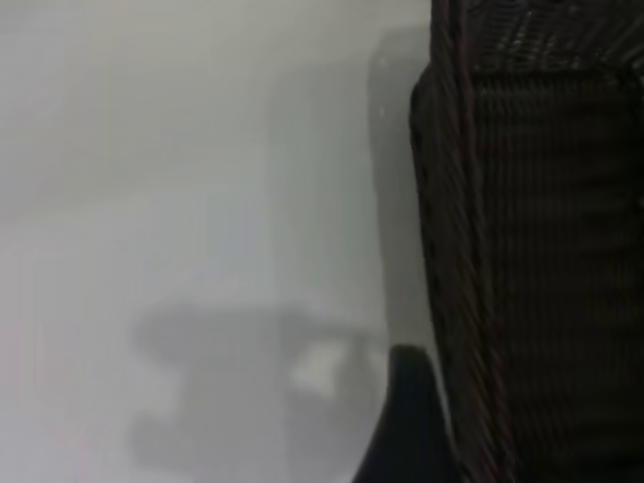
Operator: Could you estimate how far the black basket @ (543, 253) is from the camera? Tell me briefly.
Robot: Relative to the camera, the black basket @ (543, 253) sits at a depth of 0.366 metres.
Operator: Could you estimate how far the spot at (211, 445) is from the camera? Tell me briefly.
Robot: Relative to the camera, the spot at (211, 445) sits at a depth of 0.349 metres.
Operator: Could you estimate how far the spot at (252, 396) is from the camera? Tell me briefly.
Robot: Relative to the camera, the spot at (252, 396) sits at a depth of 0.357 metres.
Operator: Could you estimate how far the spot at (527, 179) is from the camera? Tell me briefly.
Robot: Relative to the camera, the spot at (527, 179) sits at a depth of 0.371 metres.
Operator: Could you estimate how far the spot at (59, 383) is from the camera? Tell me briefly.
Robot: Relative to the camera, the spot at (59, 383) sits at a depth of 0.346 metres.
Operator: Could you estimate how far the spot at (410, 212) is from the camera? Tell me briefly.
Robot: Relative to the camera, the spot at (410, 212) sits at a depth of 0.388 metres.
